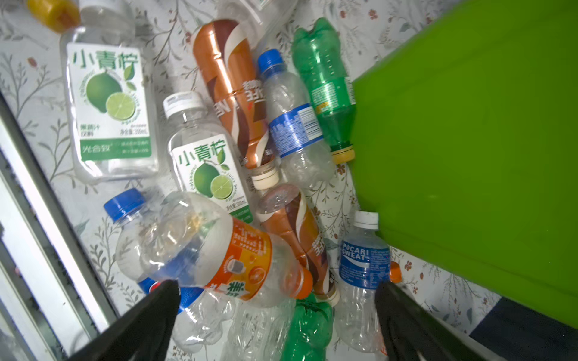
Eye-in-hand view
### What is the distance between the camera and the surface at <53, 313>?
19.7 centimeters

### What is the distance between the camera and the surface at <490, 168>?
14.3 centimeters

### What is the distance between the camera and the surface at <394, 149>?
21.8 centimeters

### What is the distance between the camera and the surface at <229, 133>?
21.9 centimeters

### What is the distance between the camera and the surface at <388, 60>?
20.8 centimeters

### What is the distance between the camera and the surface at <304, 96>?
22.8 centimeters

